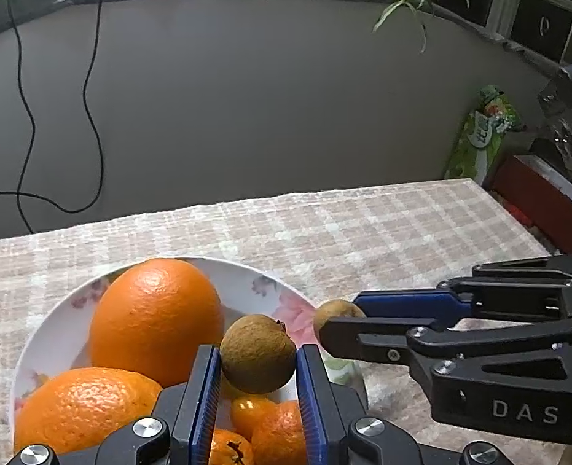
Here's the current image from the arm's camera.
Between the brown longan located at (x=257, y=354) and the red box located at (x=542, y=195), how much farther out is the latter?
604 millimetres
Between the floral plate located at (x=266, y=290) and the spot at (x=568, y=238), how much farther out is the latter?
455 millimetres
Between the spot at (x=93, y=20) and the green packet located at (x=481, y=139), how much farther out is the latter?
419 millimetres
Between the spot at (x=276, y=339) and the spot at (x=61, y=145), how much farther out is the latter?
343 millimetres
Along the viewing direction, how far away is the spot at (x=482, y=349)?
104 millimetres
Can you tell if the spot at (x=279, y=130) is closer to the camera than the spot at (x=529, y=347)? True or false?
false
How far is the spot at (x=529, y=347) from the spot at (x=279, y=130)?
578 millimetres
